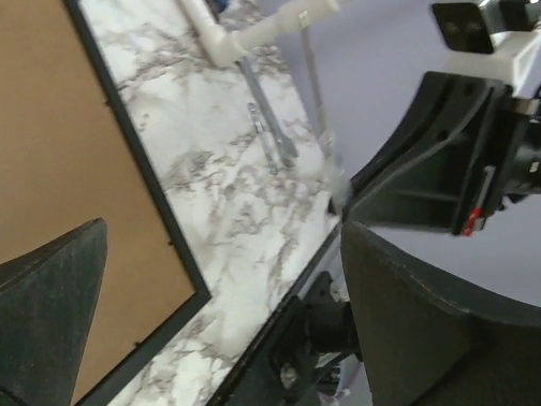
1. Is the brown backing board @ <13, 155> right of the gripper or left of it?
left
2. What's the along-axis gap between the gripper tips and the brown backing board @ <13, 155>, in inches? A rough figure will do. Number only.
5
